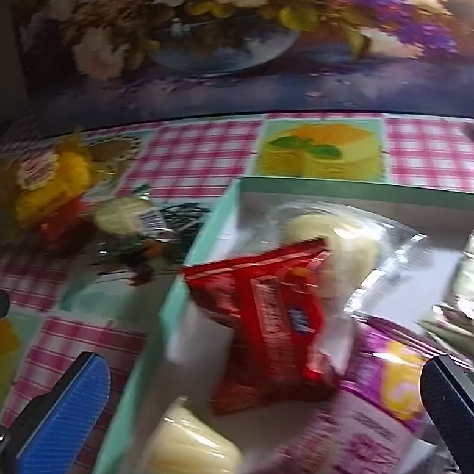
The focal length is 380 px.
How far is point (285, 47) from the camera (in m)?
0.346
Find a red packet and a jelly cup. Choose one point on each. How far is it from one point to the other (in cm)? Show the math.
Red packet: at (274, 328), depth ≈ 16.5 cm
Jelly cup: at (188, 444), depth ≈ 14.6 cm
Difference across the image ≈ 6.3 cm
Depth difference = 16.5 − 14.6 = 1.9 cm
Distance = √(difference across the image² + depth difference²) = √(6.3² + 1.9²) = 6.6 cm
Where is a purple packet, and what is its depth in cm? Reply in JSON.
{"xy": [341, 444], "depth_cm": 13.1}
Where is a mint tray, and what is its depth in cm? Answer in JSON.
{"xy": [162, 338], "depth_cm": 20.0}
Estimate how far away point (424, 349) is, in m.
0.161
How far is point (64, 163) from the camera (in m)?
0.283
